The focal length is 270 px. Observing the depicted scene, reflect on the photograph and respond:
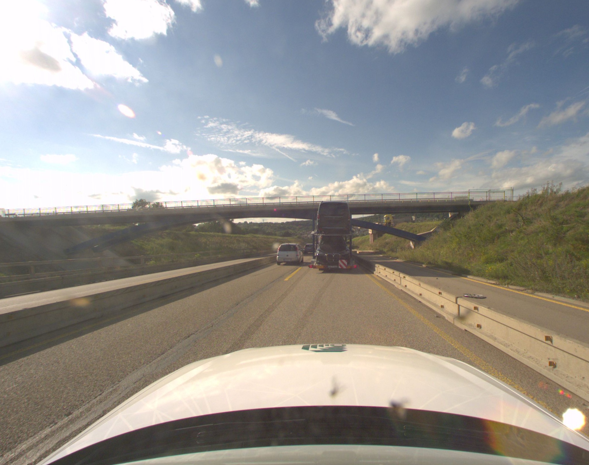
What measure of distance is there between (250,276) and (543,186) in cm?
2083

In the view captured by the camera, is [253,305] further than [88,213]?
No

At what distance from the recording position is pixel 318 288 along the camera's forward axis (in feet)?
29.6

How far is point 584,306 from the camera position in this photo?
554 cm

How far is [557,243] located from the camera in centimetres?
1146

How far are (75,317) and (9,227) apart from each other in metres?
59.4

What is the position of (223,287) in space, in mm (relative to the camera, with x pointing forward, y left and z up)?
(9875, 2454, -1948)

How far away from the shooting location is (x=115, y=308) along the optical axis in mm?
6532

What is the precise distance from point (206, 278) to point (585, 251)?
14.6 meters

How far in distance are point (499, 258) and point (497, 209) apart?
11.3 m

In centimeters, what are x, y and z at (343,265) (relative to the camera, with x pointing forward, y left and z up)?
(1359, -255, -167)

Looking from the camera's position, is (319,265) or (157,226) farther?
(157,226)

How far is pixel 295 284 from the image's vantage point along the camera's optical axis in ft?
33.6

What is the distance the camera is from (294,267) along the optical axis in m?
17.7

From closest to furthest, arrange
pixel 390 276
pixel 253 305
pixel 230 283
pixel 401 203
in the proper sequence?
pixel 253 305
pixel 390 276
pixel 230 283
pixel 401 203

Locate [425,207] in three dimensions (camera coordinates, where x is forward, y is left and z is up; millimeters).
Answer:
(39649, -20050, 3806)

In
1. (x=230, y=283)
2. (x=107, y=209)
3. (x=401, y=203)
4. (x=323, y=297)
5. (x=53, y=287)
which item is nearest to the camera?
(x=323, y=297)

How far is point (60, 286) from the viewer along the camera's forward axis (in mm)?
13177

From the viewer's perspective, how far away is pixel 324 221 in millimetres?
14430

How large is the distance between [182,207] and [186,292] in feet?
119

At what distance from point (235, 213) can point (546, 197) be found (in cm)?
3758

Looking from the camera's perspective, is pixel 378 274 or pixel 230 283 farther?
pixel 378 274

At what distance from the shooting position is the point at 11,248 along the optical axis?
43.6 metres
